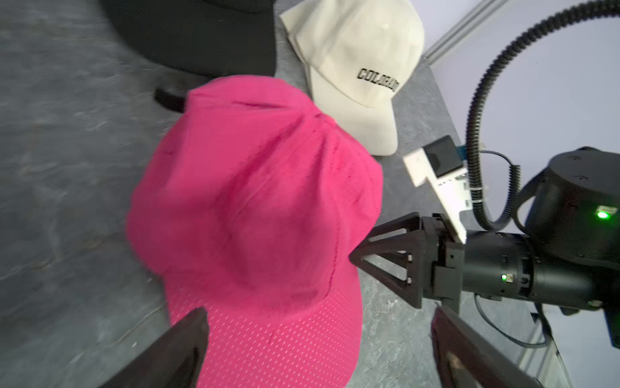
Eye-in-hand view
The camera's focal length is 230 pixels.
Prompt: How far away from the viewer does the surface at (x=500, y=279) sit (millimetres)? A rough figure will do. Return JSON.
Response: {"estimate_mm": 182}

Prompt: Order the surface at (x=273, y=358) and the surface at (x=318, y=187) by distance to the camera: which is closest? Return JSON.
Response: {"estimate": "surface at (x=318, y=187)"}

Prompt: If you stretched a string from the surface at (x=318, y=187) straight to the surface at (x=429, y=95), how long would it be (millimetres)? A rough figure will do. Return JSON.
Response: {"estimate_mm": 594}

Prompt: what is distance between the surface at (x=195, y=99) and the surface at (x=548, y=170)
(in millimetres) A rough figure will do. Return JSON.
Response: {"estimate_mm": 231}

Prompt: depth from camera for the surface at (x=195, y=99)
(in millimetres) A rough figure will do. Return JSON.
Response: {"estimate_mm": 136}

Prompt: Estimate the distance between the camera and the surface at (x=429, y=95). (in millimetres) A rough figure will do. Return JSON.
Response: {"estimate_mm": 588}

